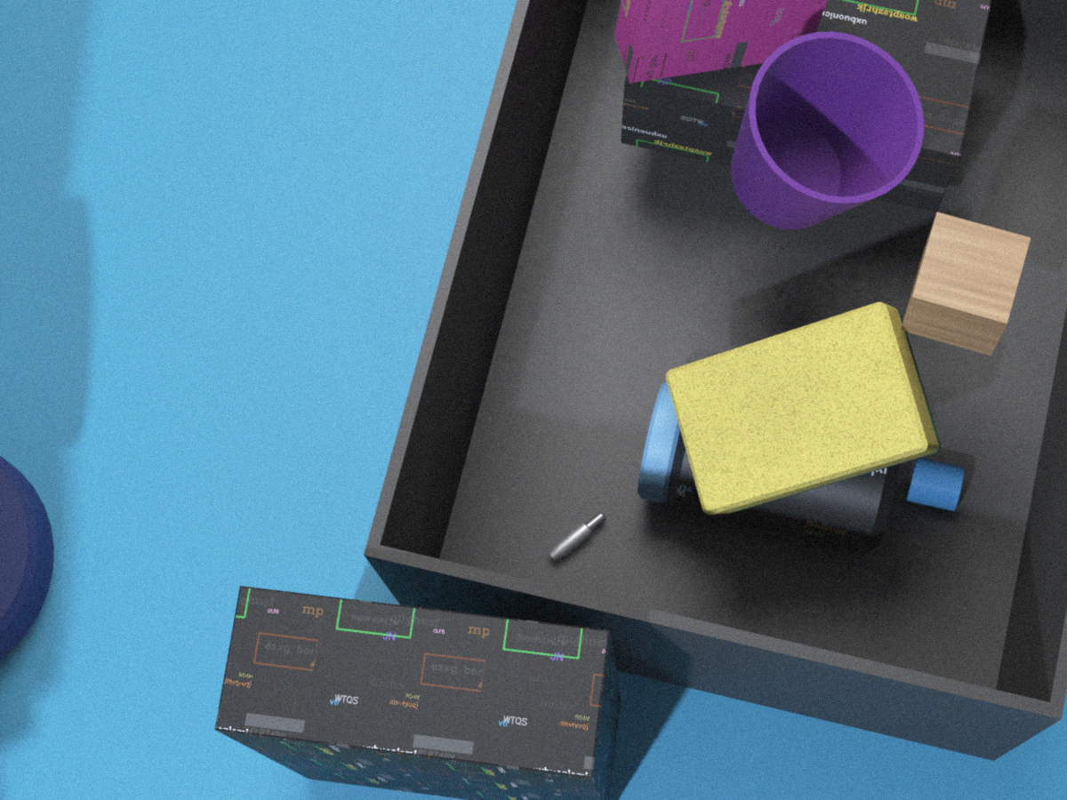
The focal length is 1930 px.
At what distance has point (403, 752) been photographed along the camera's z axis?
2.505 ft

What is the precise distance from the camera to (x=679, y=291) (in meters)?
1.03

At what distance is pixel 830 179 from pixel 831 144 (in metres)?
0.02

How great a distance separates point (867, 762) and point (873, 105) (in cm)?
32.3

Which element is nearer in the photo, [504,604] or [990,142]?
[504,604]

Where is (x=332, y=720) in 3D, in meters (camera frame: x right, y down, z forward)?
(-0.080, 0.127, 0.769)

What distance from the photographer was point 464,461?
1013 millimetres

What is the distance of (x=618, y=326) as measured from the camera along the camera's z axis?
103.1 cm

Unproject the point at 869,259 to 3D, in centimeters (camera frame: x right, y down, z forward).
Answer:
(17.9, -7.5, 103.3)

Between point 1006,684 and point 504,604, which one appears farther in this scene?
point 1006,684

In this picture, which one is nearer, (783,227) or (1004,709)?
(1004,709)

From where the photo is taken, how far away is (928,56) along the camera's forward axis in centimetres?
95.7

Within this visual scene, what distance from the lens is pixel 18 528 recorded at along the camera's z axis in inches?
38.87

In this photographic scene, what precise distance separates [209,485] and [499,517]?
15.6 cm

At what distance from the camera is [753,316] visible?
1.03 m

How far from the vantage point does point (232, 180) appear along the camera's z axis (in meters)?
1.07

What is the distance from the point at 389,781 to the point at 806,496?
0.24m
